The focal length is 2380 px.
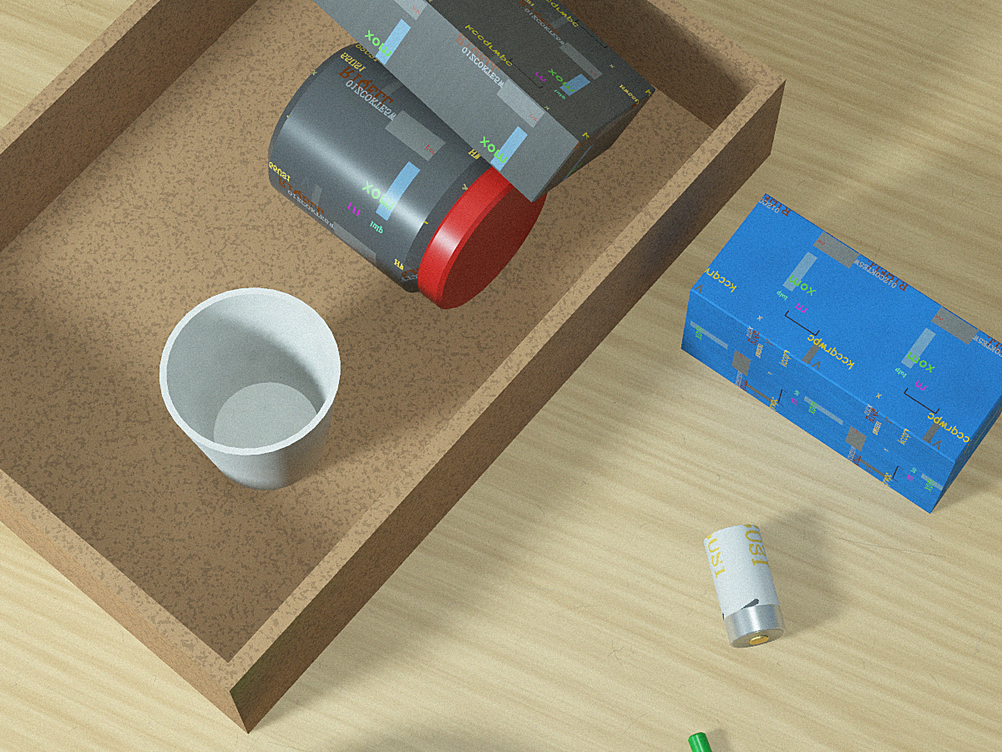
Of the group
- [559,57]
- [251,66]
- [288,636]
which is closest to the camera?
[288,636]

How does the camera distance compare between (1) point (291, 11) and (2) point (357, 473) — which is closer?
(2) point (357, 473)

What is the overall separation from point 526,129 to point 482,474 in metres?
0.165

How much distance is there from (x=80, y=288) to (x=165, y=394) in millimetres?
130

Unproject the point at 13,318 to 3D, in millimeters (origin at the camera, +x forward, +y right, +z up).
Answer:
(1137, -233, 27)

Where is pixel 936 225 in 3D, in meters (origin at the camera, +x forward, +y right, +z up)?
(1.156, 0.212, 0.073)

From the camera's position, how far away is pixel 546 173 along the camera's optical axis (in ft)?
3.465

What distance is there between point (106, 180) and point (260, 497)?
18.4cm

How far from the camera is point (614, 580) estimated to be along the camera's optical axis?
1.089 m

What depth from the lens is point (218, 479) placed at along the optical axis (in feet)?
3.628

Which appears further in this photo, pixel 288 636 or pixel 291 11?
pixel 291 11

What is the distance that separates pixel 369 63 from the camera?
109.4 cm

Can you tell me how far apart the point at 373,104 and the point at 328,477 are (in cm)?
17.3

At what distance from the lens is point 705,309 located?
107.5cm

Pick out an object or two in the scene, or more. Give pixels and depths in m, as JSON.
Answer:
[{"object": "battery", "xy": [744, 586], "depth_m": 1.060}, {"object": "box", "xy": [846, 352], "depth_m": 1.056}]

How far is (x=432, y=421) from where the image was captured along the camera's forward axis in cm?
111.6

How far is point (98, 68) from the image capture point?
1.115 metres

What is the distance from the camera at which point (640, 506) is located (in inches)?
43.40
